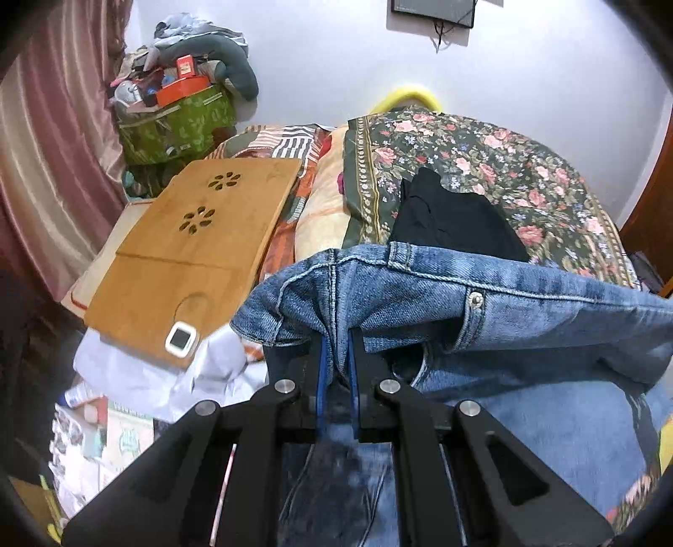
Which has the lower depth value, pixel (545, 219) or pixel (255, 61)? Pixel (545, 219).
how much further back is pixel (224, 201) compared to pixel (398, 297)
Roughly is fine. 36 cm.
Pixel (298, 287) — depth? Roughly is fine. 11 cm.
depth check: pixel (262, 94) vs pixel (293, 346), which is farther Pixel (262, 94).
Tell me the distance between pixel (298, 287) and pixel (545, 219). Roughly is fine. 44 cm.
